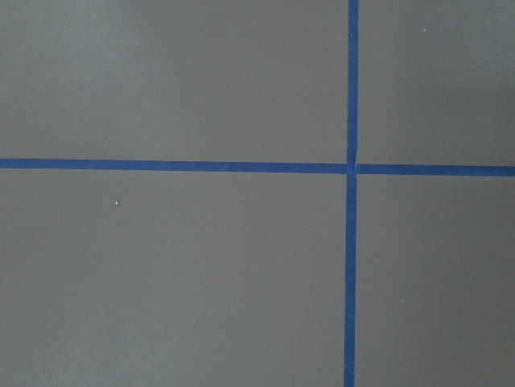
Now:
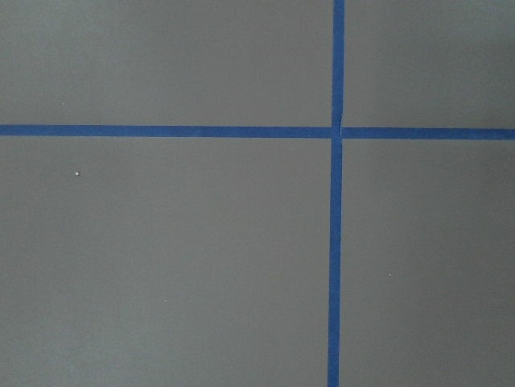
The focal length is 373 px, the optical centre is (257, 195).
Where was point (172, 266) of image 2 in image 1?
[199, 289]
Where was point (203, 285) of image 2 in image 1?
[228, 306]
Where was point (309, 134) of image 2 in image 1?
[326, 169]
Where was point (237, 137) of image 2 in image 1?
[261, 172]
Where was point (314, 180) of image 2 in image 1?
[330, 211]
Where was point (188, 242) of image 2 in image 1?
[215, 266]
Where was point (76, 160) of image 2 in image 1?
[117, 190]
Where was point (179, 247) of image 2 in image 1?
[206, 271]
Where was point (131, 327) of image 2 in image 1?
[160, 345]
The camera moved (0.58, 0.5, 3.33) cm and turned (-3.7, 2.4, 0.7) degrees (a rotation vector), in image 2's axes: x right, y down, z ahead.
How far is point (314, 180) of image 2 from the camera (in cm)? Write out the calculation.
In image 1: (330, 211)
Lens distortion: small
Without the rotation = (330, 211) rotated by (3.7, -2.4, -0.7) degrees = (314, 186)
Parallax in y = 186 − 180 = 6 px, too small to triangulate
Depth by eye ≈ 33.3 cm
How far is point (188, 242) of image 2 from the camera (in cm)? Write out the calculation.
In image 1: (215, 266)
Lens distortion: small
Without the rotation = (215, 266) rotated by (3.7, -2.4, -0.7) degrees = (200, 242)
Parallax in x = 200 − 188 = 12 px
Pixels from centre = 200 − 257 = -57 px
Depth = (focal length × move right − pixels from centre × move ahead) / parallax = (373 × 0.58 − (-57) × 3.33) / 12 = (216.34 − (-189.81)) / 12 = 406.15 / 12 = 33.8 cm
